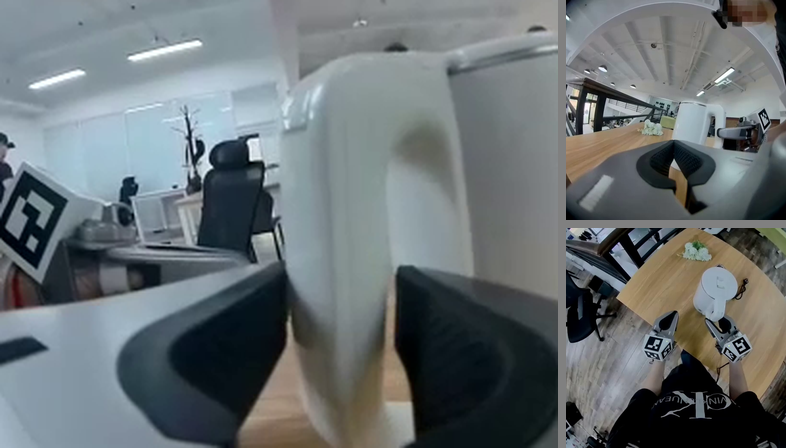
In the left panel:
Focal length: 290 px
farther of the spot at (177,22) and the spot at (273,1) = the spot at (177,22)
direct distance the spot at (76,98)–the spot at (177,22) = 289cm
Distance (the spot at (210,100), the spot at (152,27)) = 175cm
